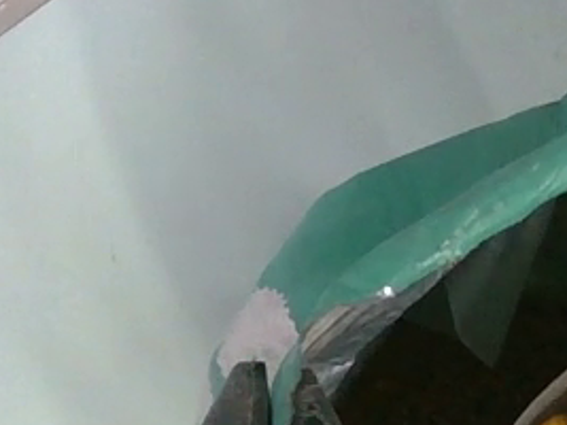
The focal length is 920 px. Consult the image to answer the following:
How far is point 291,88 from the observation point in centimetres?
51.4

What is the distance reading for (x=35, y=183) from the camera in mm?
598

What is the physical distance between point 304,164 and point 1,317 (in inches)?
9.55

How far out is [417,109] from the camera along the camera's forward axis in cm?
47.9

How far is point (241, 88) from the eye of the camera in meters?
0.530

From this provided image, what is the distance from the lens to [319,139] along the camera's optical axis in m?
0.504

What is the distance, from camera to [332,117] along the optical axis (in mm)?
501

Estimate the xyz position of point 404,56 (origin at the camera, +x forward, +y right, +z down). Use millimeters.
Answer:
(484, 64, -81)

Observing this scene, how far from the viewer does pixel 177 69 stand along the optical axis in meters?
0.551

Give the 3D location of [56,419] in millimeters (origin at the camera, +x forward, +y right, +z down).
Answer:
(580, -146, 133)

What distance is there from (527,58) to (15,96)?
33.5 centimetres

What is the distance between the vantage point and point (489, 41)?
46.4 centimetres

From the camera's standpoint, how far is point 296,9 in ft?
1.693

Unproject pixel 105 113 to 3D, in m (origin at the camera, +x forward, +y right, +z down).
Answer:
(0.574, -0.111, -0.061)
